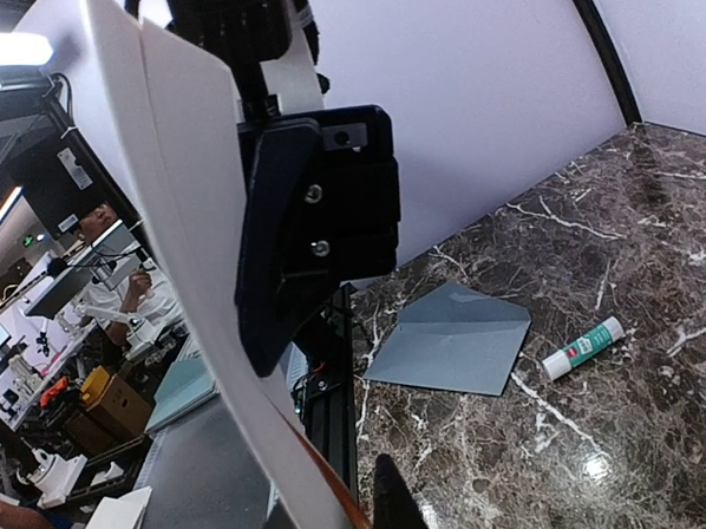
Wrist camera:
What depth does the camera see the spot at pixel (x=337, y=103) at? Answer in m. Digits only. 0.690
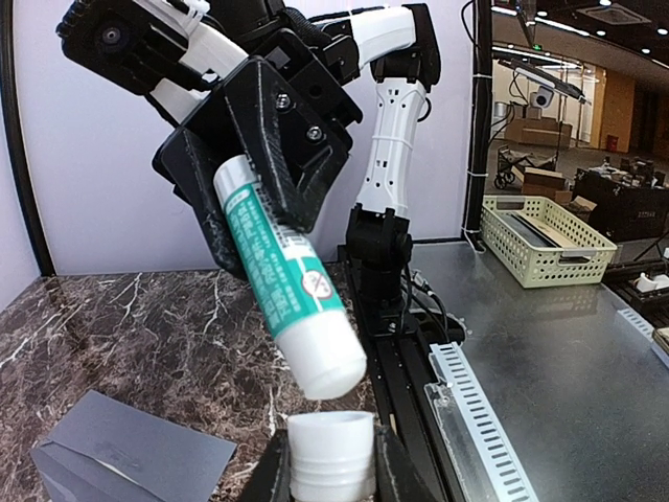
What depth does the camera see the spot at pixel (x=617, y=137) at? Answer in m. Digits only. 3.730
